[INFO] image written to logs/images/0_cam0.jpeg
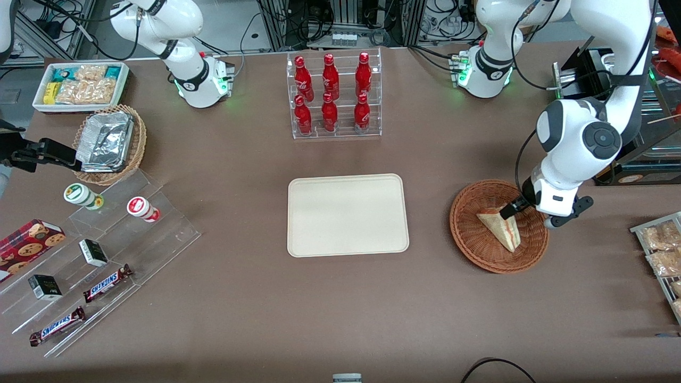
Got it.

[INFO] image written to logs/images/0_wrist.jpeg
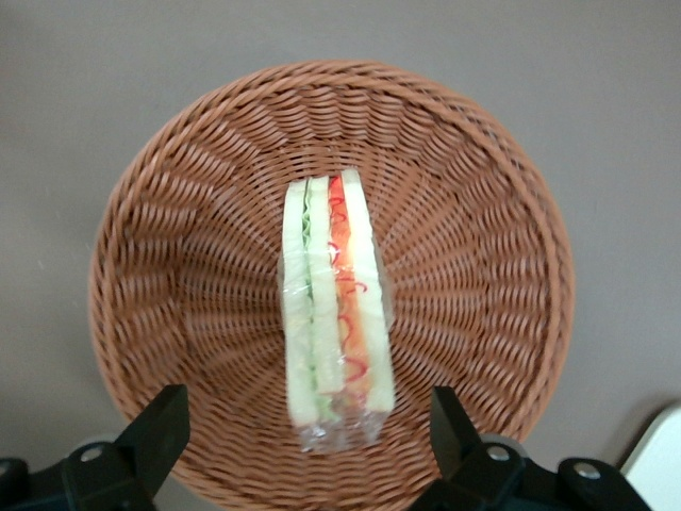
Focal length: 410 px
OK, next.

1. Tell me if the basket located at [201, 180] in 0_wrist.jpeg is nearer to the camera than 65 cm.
yep
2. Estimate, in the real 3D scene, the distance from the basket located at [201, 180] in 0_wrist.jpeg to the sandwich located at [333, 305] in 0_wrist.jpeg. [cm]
12.9
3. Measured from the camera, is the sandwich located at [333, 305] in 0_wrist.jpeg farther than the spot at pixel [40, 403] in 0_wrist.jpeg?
nope
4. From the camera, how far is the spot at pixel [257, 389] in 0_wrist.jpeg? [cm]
29.6
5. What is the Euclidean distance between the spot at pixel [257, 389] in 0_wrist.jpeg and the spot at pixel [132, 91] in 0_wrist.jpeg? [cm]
22.4
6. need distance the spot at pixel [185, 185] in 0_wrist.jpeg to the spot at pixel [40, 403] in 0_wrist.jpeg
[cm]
20.4
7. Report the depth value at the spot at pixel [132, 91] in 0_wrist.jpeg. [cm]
27.9
